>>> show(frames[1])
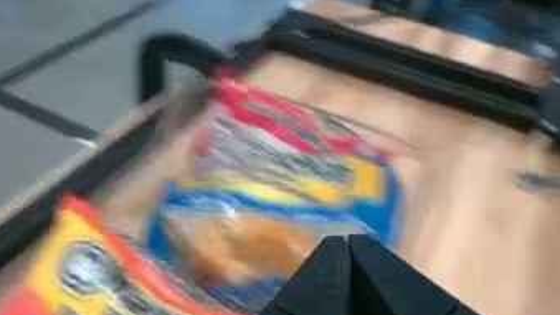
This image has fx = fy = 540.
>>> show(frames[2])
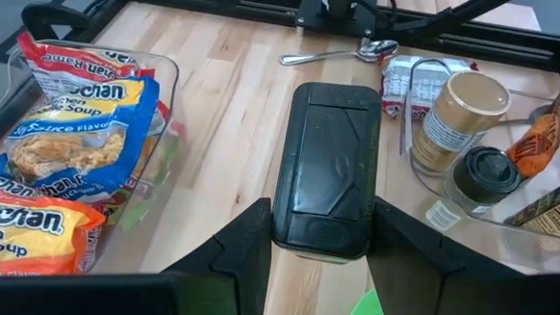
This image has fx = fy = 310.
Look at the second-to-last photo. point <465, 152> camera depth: 19.8 inches
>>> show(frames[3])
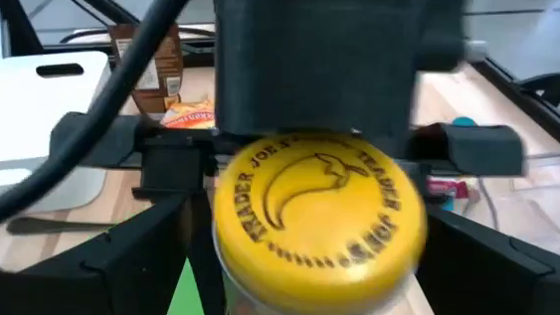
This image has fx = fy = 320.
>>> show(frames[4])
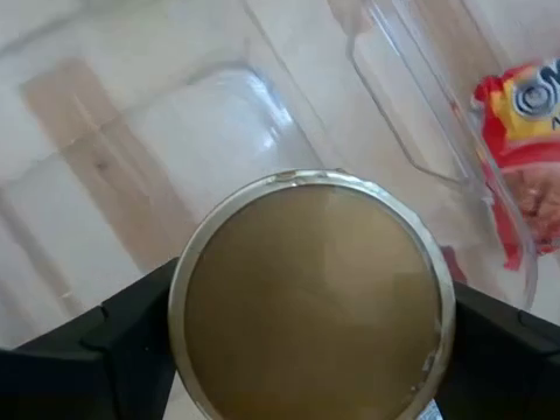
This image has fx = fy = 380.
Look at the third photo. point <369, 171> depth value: 3.2 inches
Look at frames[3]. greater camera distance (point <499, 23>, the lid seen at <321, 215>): point <499, 23>
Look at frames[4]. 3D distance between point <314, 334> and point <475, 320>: 1.2 inches
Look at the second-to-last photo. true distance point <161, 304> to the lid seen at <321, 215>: 1.9 inches
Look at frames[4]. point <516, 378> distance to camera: 2.6 inches
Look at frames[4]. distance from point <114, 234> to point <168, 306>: 5.5 inches
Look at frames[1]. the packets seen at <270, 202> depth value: 10.4 inches
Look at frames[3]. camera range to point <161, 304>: 3.3 inches
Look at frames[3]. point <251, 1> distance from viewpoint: 2.7 inches
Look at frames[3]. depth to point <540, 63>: 94.7 inches
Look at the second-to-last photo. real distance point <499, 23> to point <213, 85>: 132.2 inches
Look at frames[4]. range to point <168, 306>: 3.2 inches
